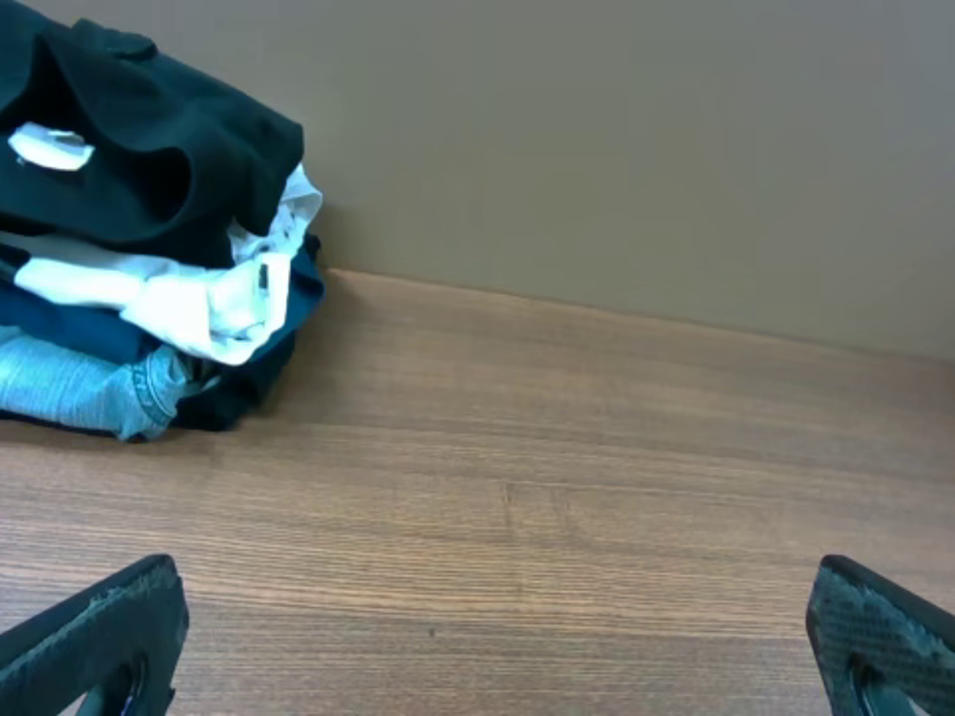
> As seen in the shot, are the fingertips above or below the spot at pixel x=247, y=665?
above
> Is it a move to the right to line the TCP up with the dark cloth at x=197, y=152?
no
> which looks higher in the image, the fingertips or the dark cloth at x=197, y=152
the dark cloth at x=197, y=152
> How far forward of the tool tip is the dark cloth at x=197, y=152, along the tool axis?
~26.5 centimeters
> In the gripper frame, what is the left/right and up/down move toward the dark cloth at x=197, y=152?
15.3 centimeters left and 2.4 centimeters up
